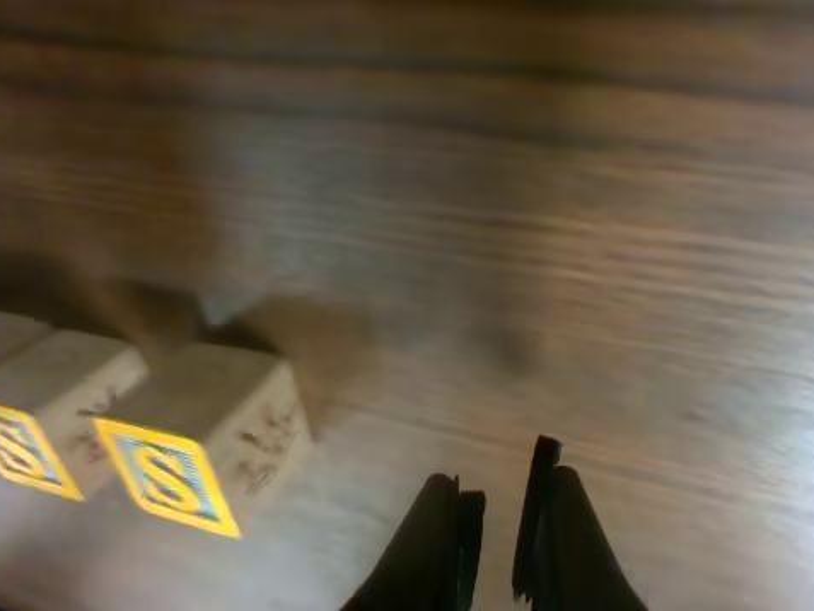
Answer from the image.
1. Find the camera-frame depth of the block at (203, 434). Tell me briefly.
Depth: 12 centimeters.
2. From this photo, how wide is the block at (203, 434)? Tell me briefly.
About 5 centimeters across.
